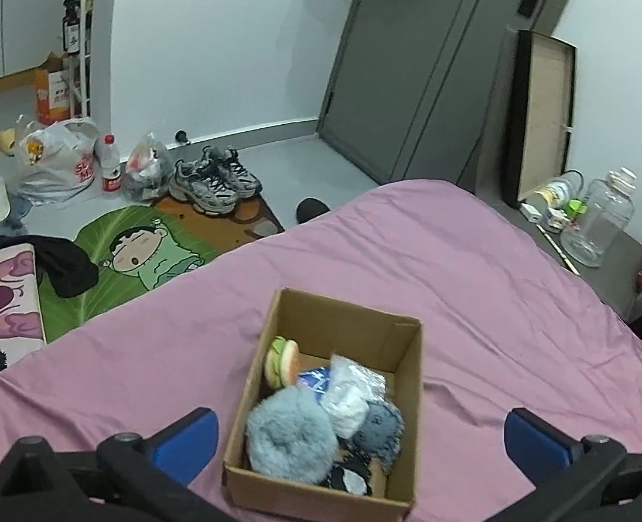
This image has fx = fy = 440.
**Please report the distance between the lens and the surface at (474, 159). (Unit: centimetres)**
about 132.8 cm

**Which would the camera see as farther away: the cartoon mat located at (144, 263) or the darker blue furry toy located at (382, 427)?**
the cartoon mat

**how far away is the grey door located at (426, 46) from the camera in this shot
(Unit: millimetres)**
about 1324 mm

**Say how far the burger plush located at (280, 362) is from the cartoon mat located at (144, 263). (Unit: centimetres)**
about 85.5 cm

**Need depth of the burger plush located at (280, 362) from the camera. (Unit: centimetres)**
about 39.0 cm

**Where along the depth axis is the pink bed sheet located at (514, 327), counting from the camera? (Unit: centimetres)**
about 57.7 cm

